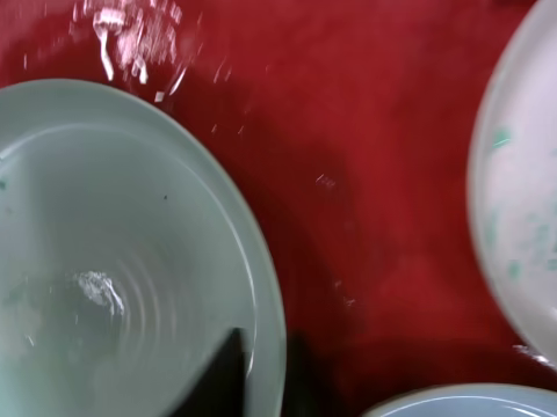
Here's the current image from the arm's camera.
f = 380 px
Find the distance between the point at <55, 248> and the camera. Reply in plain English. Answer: I'd say 162 mm.
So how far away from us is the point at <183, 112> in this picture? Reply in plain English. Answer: 165 mm.
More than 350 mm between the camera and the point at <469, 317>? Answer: no
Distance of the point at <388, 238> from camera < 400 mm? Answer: yes
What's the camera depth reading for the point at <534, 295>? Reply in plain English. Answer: Looks like 145 mm.
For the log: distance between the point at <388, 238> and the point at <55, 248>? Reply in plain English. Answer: Just about 145 mm.
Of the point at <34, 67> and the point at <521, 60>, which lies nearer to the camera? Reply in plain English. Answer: Should be the point at <521, 60>.
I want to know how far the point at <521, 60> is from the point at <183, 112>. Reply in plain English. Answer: That's roughly 131 mm.
